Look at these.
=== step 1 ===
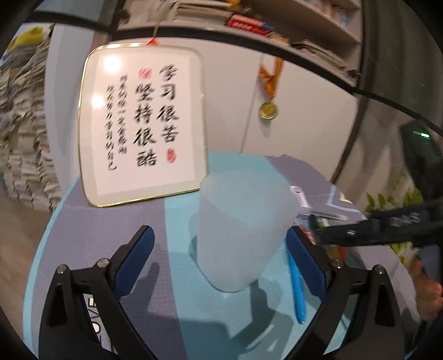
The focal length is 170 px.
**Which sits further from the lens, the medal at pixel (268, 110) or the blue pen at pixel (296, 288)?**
the medal

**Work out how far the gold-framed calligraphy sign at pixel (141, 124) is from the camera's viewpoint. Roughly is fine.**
approx. 21 cm

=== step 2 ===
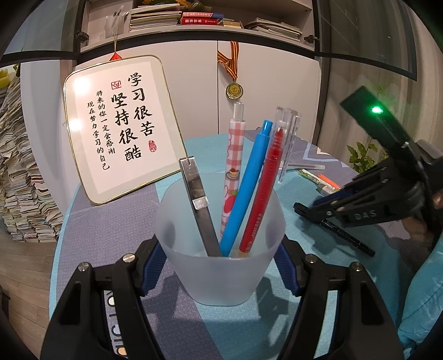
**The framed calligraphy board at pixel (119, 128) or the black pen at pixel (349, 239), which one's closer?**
the black pen

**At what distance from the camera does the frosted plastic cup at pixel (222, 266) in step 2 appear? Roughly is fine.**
approx. 7 cm

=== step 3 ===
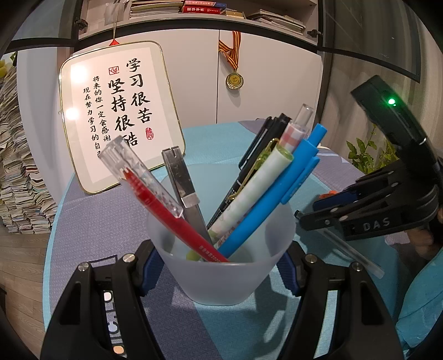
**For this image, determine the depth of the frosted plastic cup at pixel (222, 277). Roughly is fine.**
approx. 7 cm

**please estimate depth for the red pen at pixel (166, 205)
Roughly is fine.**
approx. 7 cm

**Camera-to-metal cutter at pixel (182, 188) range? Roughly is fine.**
approx. 10 cm

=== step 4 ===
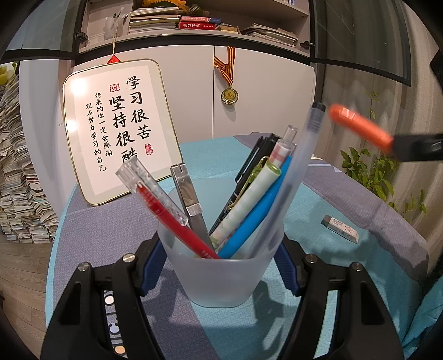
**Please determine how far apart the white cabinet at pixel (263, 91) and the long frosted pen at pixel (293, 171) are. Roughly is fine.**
approx. 66 cm

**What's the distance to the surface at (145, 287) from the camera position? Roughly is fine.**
approx. 6 cm

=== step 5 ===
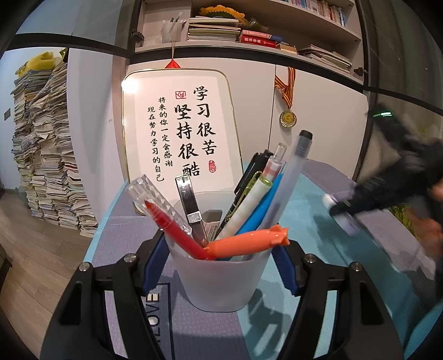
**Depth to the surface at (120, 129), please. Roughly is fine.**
approx. 49 cm

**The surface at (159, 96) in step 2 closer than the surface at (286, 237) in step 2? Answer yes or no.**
no

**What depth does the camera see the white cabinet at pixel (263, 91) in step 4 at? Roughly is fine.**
approx. 61 cm

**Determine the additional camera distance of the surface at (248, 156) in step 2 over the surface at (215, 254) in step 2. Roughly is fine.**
approx. 24 cm

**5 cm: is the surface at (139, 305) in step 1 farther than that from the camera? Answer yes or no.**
yes

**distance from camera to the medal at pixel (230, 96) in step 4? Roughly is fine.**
approx. 57 cm

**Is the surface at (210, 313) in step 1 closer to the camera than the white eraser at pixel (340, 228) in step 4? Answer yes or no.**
yes

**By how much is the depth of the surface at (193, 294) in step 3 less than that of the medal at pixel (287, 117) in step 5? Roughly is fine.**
45 cm

